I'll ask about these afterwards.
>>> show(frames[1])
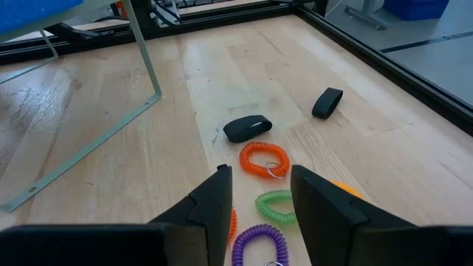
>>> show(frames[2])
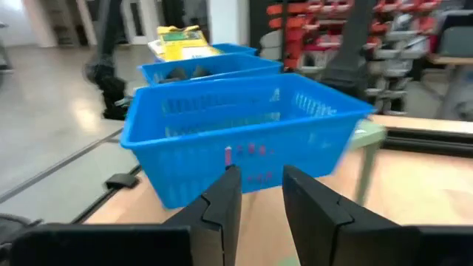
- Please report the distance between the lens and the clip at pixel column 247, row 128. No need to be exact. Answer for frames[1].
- 287 mm.
